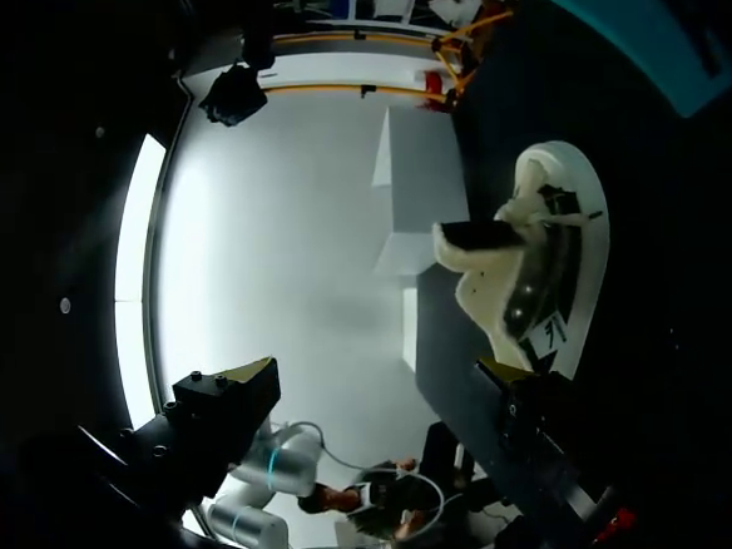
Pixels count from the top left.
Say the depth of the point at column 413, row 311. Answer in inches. 57.4 inches
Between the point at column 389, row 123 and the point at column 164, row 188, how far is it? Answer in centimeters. 211.7 centimeters
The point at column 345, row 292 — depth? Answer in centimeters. 165.9 centimeters
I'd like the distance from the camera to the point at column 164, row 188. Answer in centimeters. 163.8 centimeters
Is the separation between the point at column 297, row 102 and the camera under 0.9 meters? no
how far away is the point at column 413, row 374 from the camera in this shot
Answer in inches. 64.6 inches
